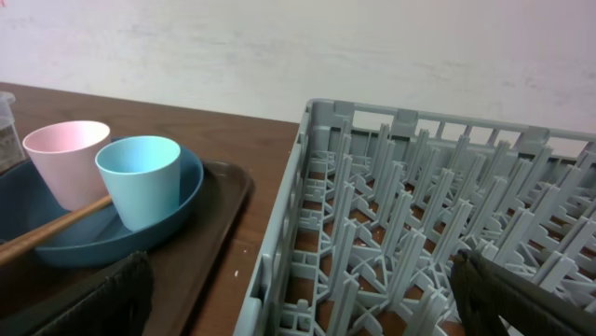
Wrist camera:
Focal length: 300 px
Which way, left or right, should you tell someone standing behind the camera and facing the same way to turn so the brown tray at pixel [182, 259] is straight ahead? left
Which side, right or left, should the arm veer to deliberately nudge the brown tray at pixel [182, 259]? left
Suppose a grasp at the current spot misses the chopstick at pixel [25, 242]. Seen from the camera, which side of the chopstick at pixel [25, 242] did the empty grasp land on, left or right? right
